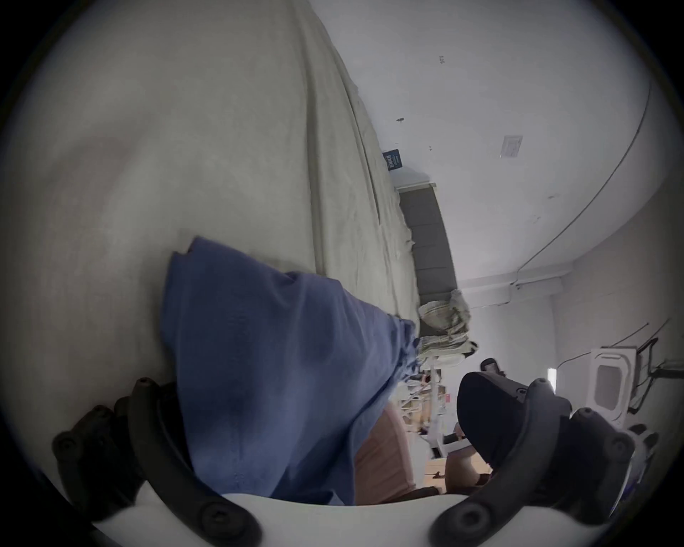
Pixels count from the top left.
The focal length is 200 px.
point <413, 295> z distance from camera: 41.8 in.
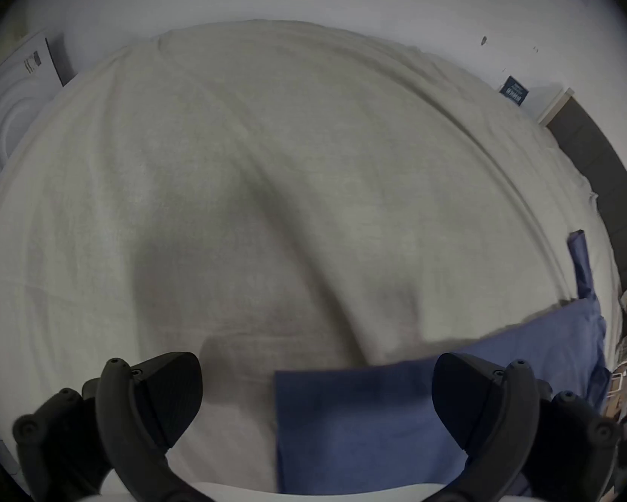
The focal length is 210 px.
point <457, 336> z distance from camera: 4.1 in.
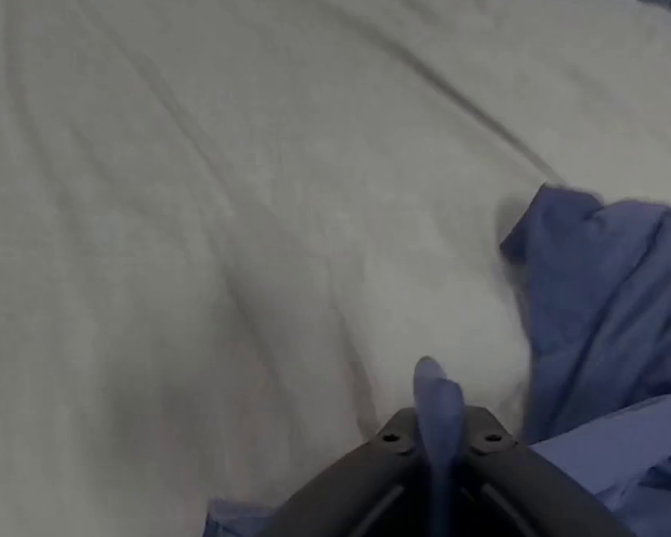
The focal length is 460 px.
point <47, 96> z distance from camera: 13.5 in.
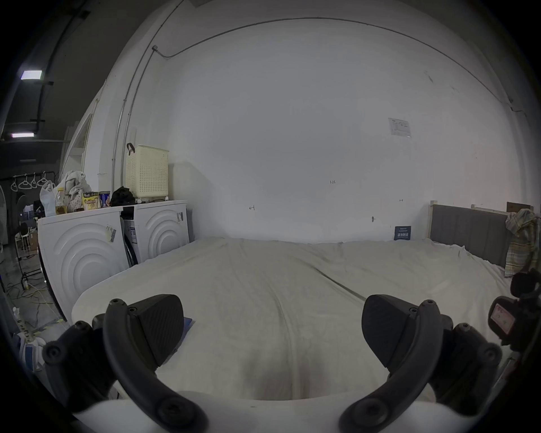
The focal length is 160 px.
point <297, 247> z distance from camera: 39.9 in.
